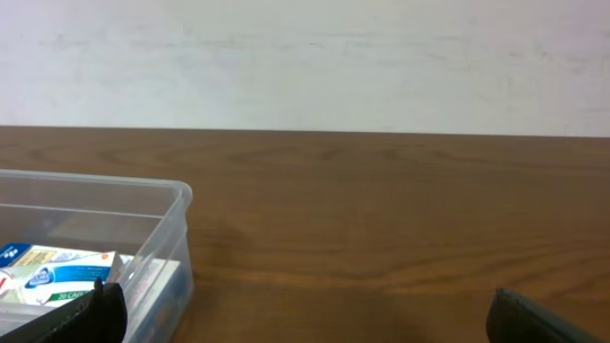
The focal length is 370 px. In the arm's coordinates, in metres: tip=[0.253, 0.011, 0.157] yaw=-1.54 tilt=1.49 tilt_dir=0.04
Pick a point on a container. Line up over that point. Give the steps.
Container: pixel (89, 212)
Going straight down, the gripper lands: below the picture
Error right in the picture ≈ -0.190 m
Error up in the picture ≈ 0.190 m
Picture right, in the arm's axes = (cos(yaw), sin(yaw)) = (cos(-1.54), sin(-1.54)) = (0.031, -1.000)
Picture up, in the arm's axes = (-sin(yaw), cos(yaw)) = (1.000, 0.031)
Move = error right · picture right + error up · picture up = -0.190 · (0.031, -1.000) + 0.190 · (1.000, 0.031) = (0.184, 0.196) m
New position = tip + move = (0.253, 0.011) + (0.184, 0.196) = (0.437, 0.207) m
Length of the move = √(0.184² + 0.196²) = 0.269 m
Lined up already (within 0.02 m)? 0.269 ≥ 0.02, so no
